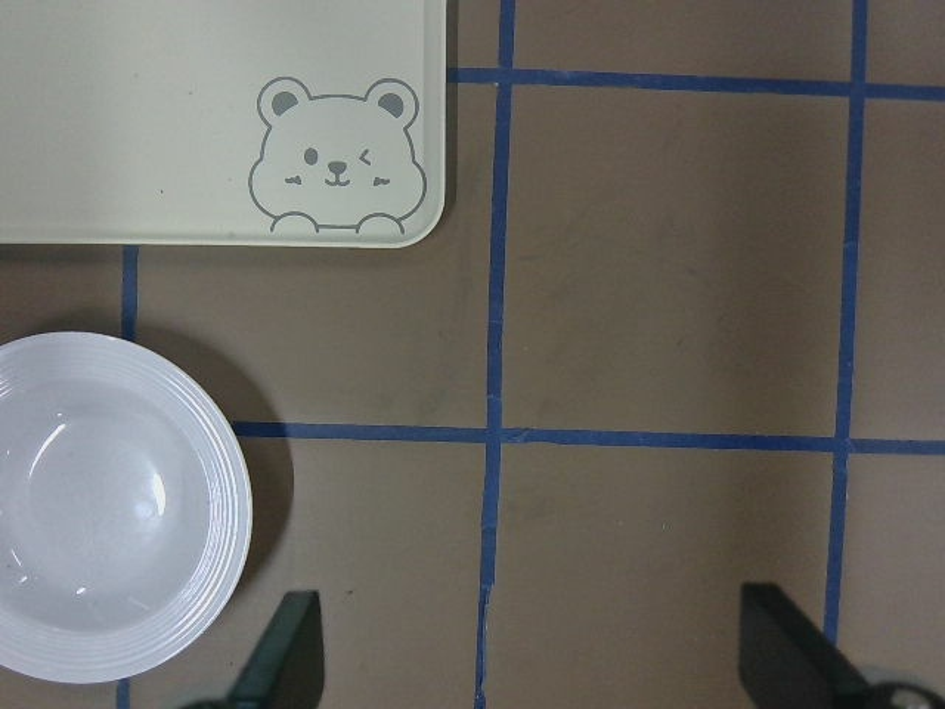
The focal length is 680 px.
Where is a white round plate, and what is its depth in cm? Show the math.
Position in the image: (126, 501)
Edges: (125, 341), (125, 675)
Apparent size = 675 - 341 = 334 px
Actual size ≈ 21.3 cm
Depth = focal length · actual size / apparent size = 680 · 21.3 / 334 = 43.4 cm
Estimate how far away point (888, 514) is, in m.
0.462
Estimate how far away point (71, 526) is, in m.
0.446
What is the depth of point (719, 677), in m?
0.464
